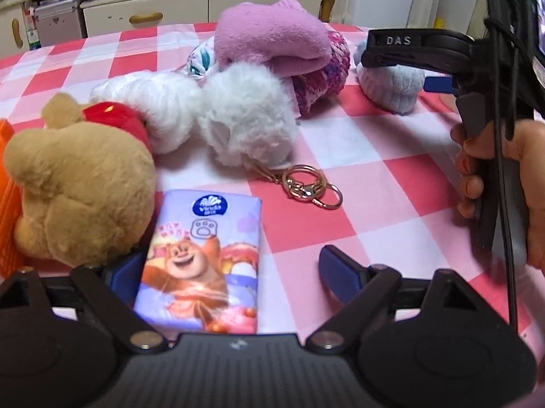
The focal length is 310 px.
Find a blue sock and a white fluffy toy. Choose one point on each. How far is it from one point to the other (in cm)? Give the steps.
Blue sock: pixel (392, 87), depth ~ 25.2 cm
White fluffy toy: pixel (240, 120), depth ~ 17.5 cm
Offset across the image ~ 15.2 cm
Depth offset = 25.2 - 17.5 = 7.7 cm
Total distance = sqrt(offset across the image**2 + depth offset**2) = sqrt(15.2**2 + 7.7**2) = 17.0 cm
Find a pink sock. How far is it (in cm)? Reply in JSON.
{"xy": [272, 38], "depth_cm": 19.9}
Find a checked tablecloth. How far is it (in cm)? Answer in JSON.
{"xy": [383, 153], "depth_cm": 22.1}
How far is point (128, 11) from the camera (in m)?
1.086
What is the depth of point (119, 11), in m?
1.073
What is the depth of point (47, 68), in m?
0.314
